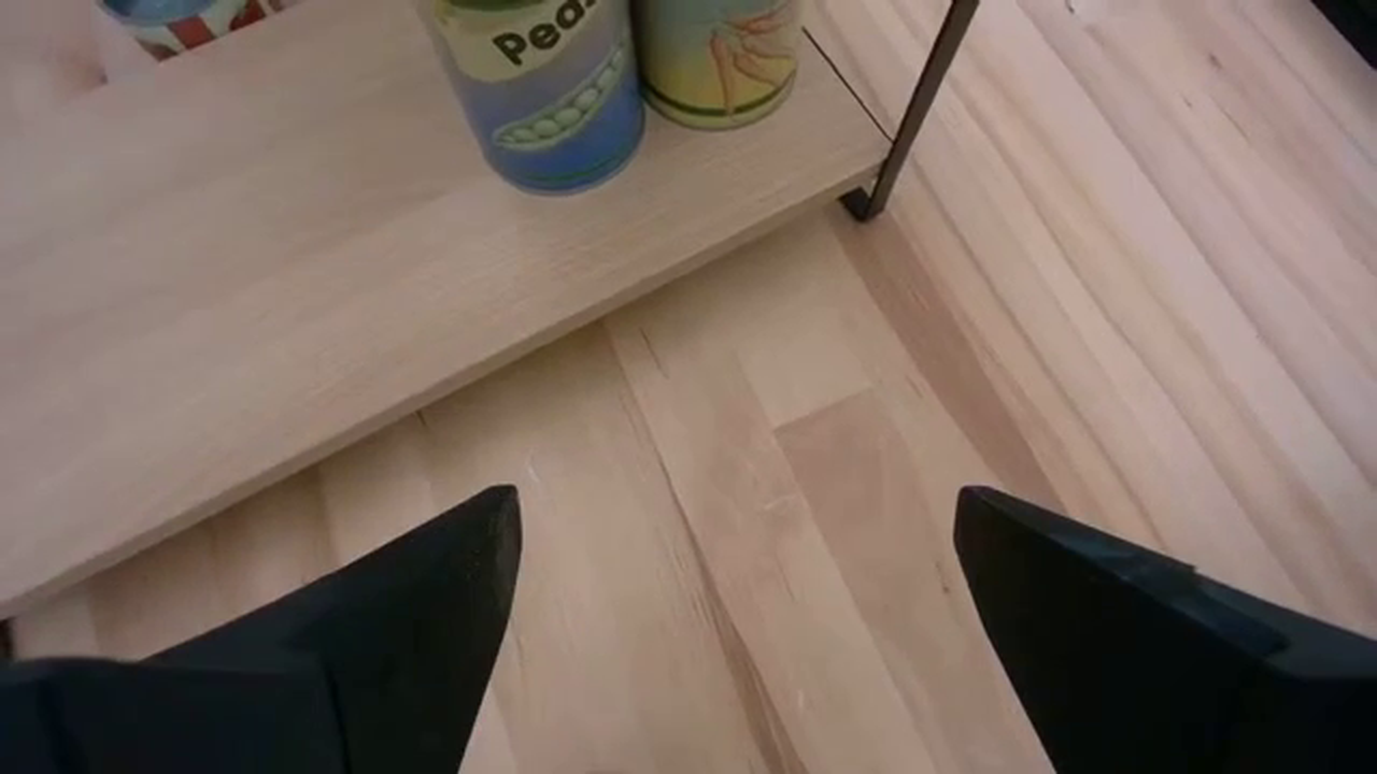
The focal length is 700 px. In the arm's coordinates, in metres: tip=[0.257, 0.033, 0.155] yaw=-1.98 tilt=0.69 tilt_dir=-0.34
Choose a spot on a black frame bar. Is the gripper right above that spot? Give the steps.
Black frame bar: at (863, 203)
Spot straight below the gripper: (735, 579)
Offset right in the image ≈ 0.060 m
Offset up in the image ≈ 0.159 m
Image right, in the arm's axes = (cos(yaw), sin(yaw)) = (cos(-1.98), sin(-1.98)) = (-0.398, -0.917)
Image up, in the arm's axes = (-sin(yaw), cos(yaw)) = (0.917, -0.398)
Move = offset right · image right + offset up · image up = 0.060 · (-0.398, -0.917) + 0.159 · (0.917, -0.398) = (0.122, -0.118) m
Goal = tip + move = (0.257, 0.033) + (0.122, -0.118) = (0.379, -0.085) m
Distance to move = √(0.122² + (-0.118)²) = 0.170 m
Lined up (within 0.02 m)? 0.170 ≥ 0.02, so no
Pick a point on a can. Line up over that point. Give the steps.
Can: at (538, 54)
Spot straight below the gripper: (735, 579)
Offset right in the image ≈ -0.055 m
Offset up in the image ≈ 0.140 m
Image right, in the arm's axes = (cos(yaw), sin(yaw)) = (cos(-1.98), sin(-1.98)) = (-0.398, -0.917)
Image up, in the arm's axes = (-sin(yaw), cos(yaw)) = (0.917, -0.398)
Move = offset right · image right + offset up · image up = -0.055 · (-0.398, -0.917) + 0.140 · (0.917, -0.398) = (0.150, -0.005) m
Goal = tip + move = (0.257, 0.033) + (0.150, -0.005) = (0.407, 0.028) m
Distance to move = √(0.150² + (-0.005)²) = 0.150 m
Lined up before the move (within 0.02 m)? 0.150 ≥ 0.02, so no
